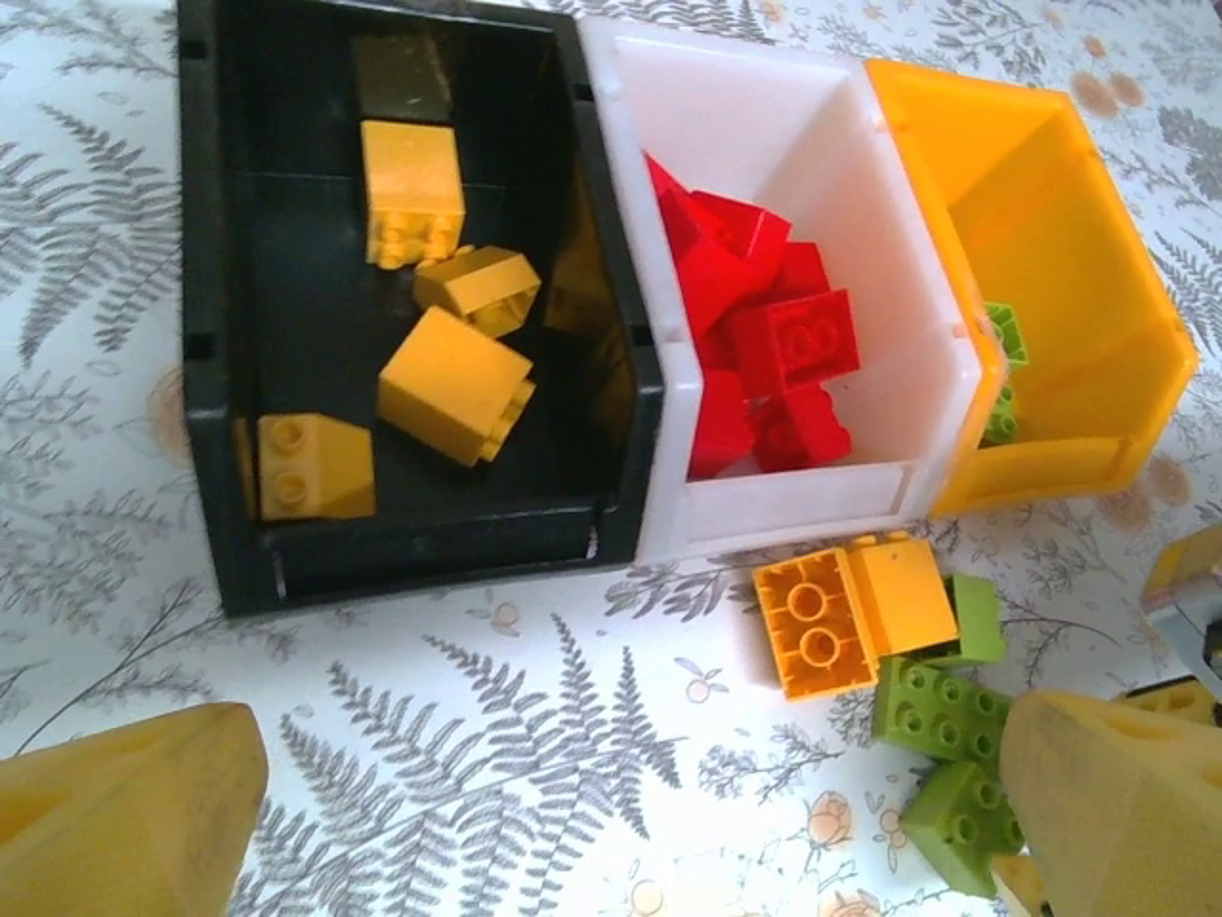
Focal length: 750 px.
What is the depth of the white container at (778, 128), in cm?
28.0
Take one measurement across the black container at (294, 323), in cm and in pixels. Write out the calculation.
Actual size ~ 11.8 cm
Edge pixels: (184, 311), (627, 251)
Size in the image = sqrt((627 - 184)**2 + (311 - 251)**2) = 447 px
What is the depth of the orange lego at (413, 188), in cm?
25.9
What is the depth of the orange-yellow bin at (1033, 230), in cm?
32.9
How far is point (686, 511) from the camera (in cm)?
23.6
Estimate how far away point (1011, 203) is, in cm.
36.1
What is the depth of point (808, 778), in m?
0.266
